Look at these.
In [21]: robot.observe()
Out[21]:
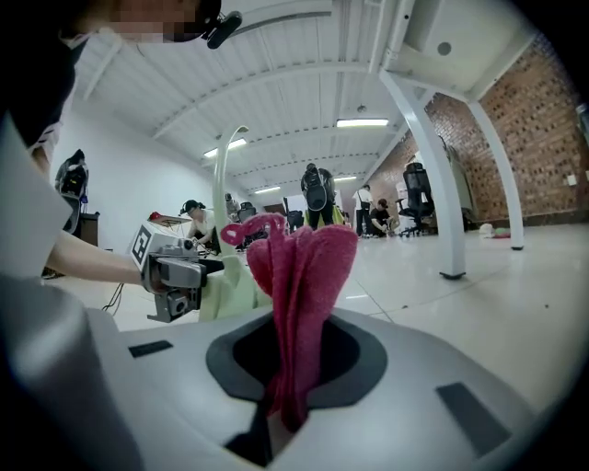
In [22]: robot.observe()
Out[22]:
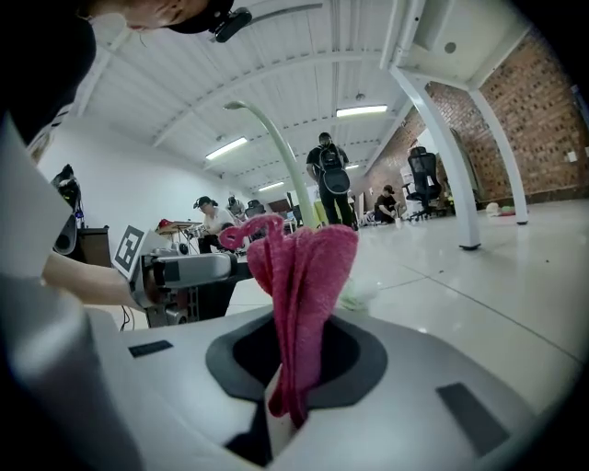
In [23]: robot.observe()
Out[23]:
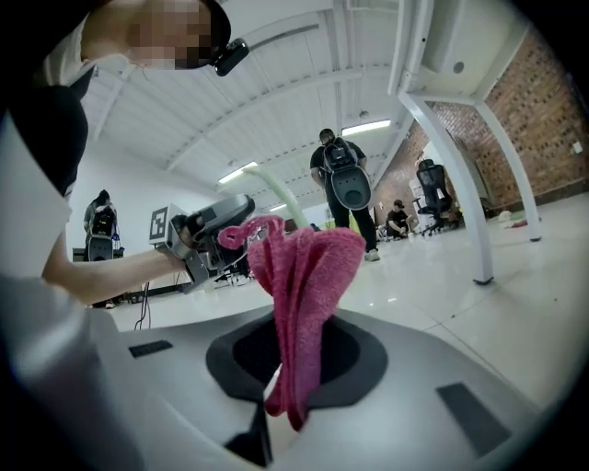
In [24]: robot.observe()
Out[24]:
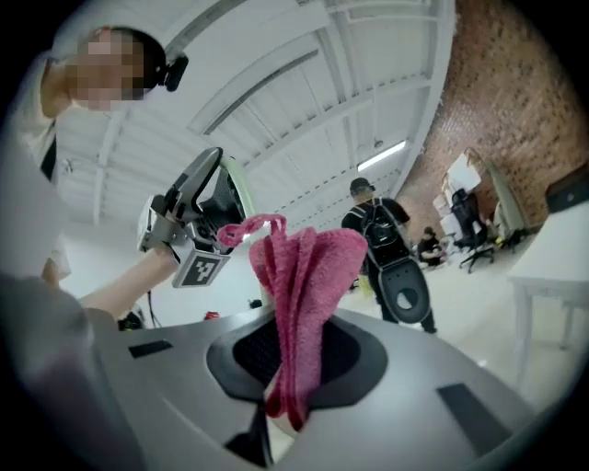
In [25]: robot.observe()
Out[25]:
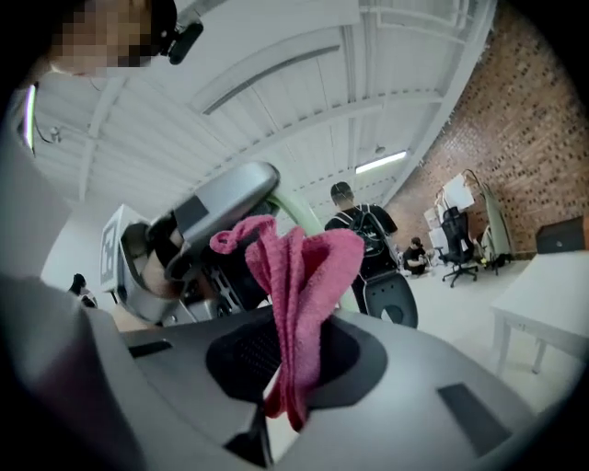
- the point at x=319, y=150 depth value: 2.3 meters.
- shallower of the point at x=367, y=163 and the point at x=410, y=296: The point at x=410, y=296.
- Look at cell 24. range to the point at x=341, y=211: 5.4 meters.
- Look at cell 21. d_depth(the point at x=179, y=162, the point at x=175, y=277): 2.6 meters.
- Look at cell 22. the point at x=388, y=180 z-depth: 4.0 meters.
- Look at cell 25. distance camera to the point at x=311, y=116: 1.6 meters.
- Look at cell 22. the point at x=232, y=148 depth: 3.3 meters.
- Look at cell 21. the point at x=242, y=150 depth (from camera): 3.3 meters.
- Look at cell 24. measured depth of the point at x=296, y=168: 2.5 meters.
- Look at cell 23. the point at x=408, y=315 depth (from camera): 0.3 meters.
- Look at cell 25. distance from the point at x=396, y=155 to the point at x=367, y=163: 0.7 meters.
